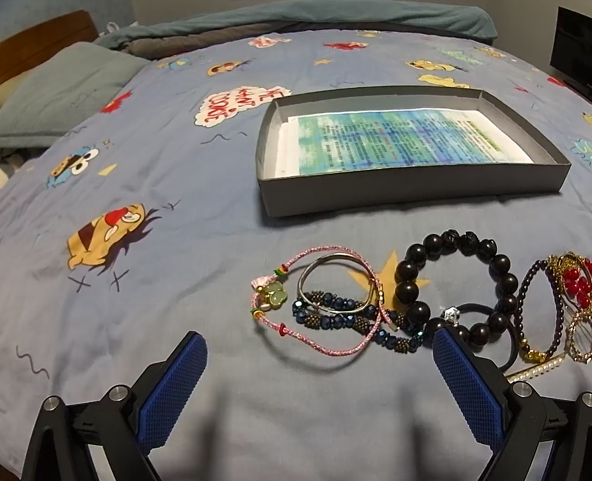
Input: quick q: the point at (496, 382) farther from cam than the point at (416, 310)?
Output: No
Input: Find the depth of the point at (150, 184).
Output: Approximately 286 mm
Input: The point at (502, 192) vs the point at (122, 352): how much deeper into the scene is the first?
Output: Approximately 40 mm
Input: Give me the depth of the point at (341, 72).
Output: Approximately 466 mm
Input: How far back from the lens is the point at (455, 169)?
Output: Approximately 179 mm
